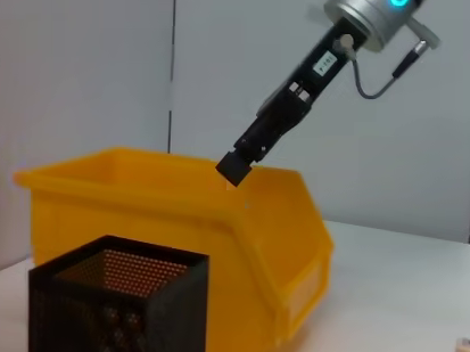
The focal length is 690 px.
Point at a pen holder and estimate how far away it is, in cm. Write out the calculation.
Location: (120, 304)
Edge pixels: (30, 313), (205, 313)
Apparent size = 205 - 30 = 175 px
Physical size ≈ 9.4 cm
Distance from the camera = focal length * physical size / apparent size = 690 * 9.4 / 175 = 37.1 cm
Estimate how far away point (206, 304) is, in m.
0.396
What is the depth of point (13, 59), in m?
0.639
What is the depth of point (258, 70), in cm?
91.3
